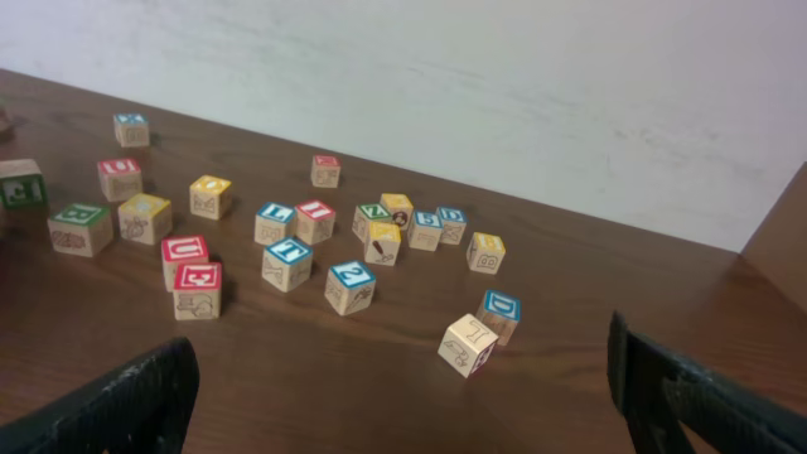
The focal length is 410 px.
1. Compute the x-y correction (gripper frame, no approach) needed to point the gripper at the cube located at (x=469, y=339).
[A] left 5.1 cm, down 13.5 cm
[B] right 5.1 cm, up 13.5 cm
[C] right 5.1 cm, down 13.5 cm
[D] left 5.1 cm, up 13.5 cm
[C] right 5.1 cm, down 13.5 cm
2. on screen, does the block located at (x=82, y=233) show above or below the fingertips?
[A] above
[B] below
[A] above
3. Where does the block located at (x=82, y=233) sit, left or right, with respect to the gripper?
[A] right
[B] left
[B] left
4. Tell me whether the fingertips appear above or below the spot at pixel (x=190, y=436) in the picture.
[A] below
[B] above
[B] above
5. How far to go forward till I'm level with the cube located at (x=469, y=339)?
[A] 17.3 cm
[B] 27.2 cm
[A] 17.3 cm
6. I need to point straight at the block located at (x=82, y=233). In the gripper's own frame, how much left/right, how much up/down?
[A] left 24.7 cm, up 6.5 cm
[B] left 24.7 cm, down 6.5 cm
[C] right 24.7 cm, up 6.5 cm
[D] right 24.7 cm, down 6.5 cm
[B] left 24.7 cm, down 6.5 cm
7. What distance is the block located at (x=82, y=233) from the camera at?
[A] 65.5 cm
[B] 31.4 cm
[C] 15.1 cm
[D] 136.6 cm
[B] 31.4 cm
